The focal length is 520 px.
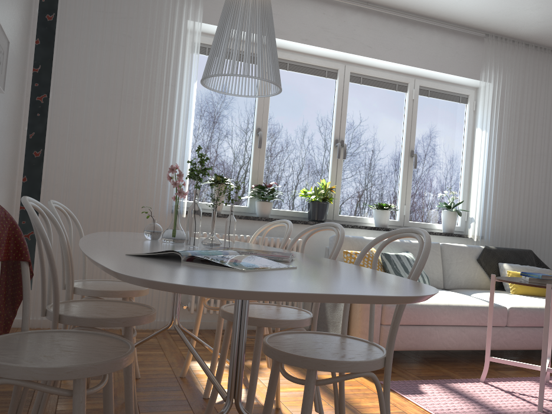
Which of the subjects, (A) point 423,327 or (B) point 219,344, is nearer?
(B) point 219,344

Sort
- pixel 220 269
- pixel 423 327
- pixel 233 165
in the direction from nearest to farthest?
pixel 220 269, pixel 423 327, pixel 233 165

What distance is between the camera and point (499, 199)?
508 centimetres

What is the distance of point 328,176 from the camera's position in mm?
4846

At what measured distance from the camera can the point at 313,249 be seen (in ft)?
14.8

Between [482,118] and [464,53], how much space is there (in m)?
0.65

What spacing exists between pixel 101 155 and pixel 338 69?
2.28m

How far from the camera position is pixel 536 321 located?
3.87 m

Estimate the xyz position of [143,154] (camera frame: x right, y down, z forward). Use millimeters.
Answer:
(-1002, -399, 3969)

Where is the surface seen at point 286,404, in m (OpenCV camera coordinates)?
(0.05, 0.98, 2.60)

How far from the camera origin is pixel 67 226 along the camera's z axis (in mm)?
3791

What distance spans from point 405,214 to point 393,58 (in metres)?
1.47

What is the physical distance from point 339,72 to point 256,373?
344cm

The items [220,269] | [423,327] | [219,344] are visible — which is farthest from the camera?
[423,327]

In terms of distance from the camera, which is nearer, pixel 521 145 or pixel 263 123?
pixel 263 123

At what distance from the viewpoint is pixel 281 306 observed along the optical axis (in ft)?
7.98

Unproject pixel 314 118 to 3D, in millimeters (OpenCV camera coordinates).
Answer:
(355, -815, 4806)

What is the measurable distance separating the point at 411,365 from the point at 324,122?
231cm

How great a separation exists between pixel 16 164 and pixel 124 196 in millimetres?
758

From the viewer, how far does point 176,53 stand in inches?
159

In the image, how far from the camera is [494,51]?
5071 mm

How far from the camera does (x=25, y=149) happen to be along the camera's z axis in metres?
3.78
